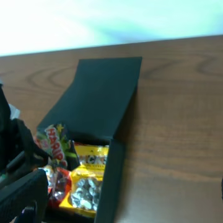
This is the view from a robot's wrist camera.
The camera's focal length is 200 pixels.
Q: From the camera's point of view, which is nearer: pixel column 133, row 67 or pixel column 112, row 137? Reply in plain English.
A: Pixel column 112, row 137 is nearer the lens.
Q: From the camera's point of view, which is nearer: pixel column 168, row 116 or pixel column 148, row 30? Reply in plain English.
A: Pixel column 168, row 116 is nearer the lens.
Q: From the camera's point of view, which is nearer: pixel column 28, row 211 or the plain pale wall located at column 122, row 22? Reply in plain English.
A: Pixel column 28, row 211 is nearer the lens.
